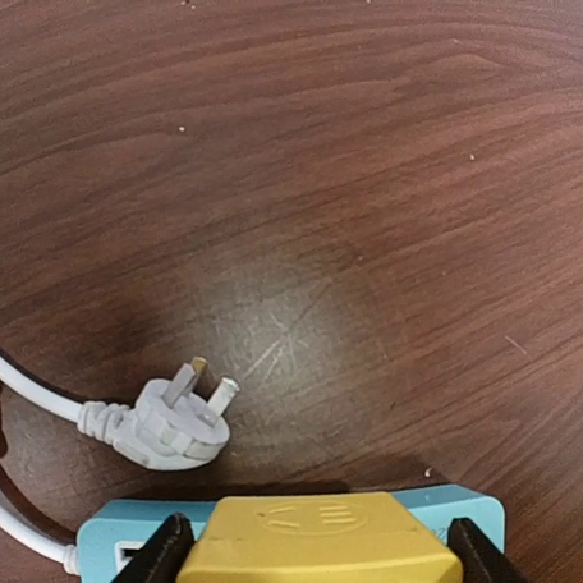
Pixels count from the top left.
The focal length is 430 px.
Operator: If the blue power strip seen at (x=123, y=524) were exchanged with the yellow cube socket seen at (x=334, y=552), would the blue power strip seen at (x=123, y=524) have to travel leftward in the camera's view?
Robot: No
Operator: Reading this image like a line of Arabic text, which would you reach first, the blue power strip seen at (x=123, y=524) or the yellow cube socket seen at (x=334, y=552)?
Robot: The yellow cube socket
